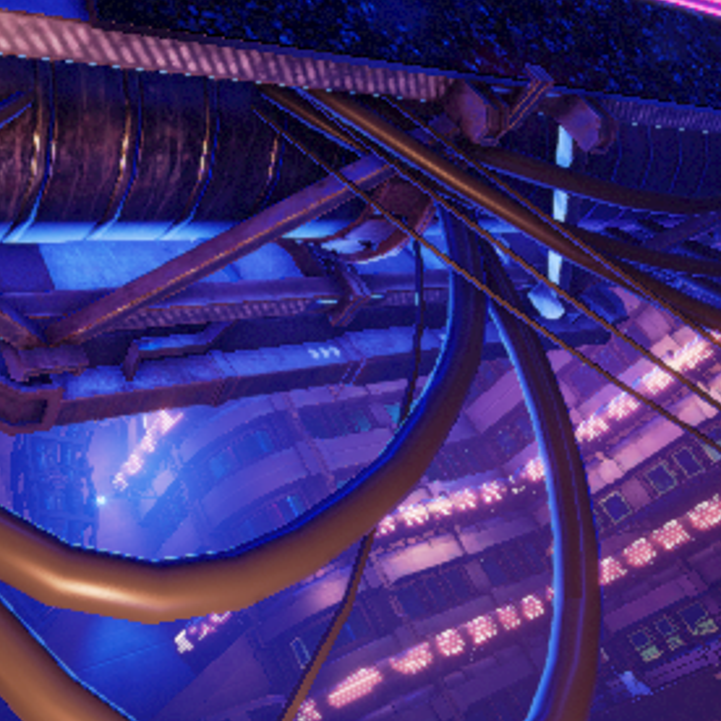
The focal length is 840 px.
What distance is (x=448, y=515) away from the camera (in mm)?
36519

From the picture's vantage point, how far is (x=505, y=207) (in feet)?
14.6

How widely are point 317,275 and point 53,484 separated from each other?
25.6 m

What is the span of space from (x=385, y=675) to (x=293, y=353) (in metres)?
25.9

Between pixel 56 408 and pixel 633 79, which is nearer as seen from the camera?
pixel 56 408

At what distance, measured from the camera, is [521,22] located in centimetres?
516

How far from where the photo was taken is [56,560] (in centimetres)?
249

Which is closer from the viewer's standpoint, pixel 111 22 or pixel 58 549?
pixel 58 549

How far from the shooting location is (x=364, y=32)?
162 inches

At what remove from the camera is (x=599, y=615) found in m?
4.08

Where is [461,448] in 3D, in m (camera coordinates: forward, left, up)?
(40.74, -4.15, -3.85)

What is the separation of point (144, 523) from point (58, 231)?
35.9 meters

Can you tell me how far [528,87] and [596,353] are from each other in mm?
33524

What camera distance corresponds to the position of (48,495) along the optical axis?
94.7ft

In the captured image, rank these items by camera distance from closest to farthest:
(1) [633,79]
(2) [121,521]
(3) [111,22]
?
(3) [111,22], (1) [633,79], (2) [121,521]

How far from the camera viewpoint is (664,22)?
6553 mm

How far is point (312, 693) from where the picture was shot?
101 ft

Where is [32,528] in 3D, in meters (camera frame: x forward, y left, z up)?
(2.51, 1.03, -0.53)

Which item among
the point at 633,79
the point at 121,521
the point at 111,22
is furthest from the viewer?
the point at 121,521

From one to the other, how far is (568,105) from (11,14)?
143 inches

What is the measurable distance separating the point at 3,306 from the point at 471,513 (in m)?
34.6

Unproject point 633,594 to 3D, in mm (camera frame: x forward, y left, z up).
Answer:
(37270, -10255, -9084)

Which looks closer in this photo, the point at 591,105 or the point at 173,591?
the point at 173,591
